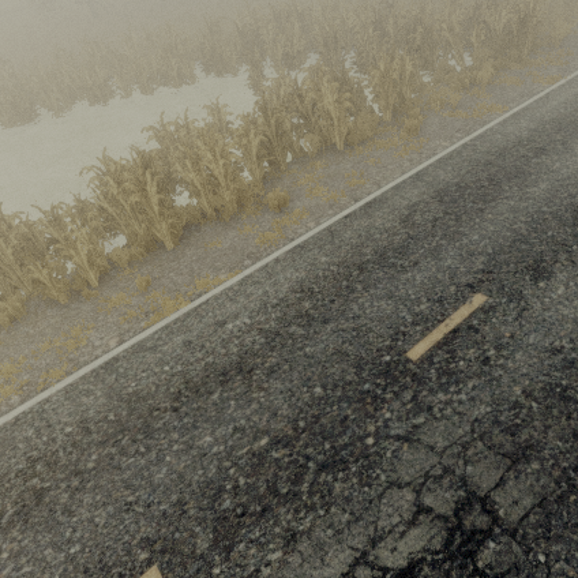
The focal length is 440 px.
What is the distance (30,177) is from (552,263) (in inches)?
653

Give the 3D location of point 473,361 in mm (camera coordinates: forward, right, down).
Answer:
(6030, 2588, 1028)

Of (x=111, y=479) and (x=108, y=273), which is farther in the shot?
(x=108, y=273)

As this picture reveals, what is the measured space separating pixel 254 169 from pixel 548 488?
883 centimetres

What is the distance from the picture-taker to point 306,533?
4.70m

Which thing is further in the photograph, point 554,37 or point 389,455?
point 554,37

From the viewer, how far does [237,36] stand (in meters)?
19.6

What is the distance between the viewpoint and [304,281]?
793cm

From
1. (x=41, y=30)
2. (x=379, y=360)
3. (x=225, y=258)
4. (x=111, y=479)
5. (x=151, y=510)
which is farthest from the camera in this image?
(x=41, y=30)

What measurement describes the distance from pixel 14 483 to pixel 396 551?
4.95 meters

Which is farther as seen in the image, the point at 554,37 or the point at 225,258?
the point at 554,37

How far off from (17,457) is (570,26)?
2052 centimetres

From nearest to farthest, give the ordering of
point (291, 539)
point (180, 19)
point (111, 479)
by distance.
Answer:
point (291, 539) < point (111, 479) < point (180, 19)

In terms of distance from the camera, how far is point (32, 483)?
5.71 meters

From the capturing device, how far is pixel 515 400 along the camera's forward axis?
5515mm

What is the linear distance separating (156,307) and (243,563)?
4910 millimetres

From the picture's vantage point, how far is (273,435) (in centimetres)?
564

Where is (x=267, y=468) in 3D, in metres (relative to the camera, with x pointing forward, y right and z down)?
(5.32, -0.26, 2.22)

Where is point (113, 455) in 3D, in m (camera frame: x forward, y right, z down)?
(5.81, -2.34, 2.25)

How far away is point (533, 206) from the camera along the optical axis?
8476mm

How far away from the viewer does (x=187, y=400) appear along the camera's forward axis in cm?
631

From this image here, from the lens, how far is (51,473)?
227 inches

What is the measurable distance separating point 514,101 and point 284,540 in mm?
13257
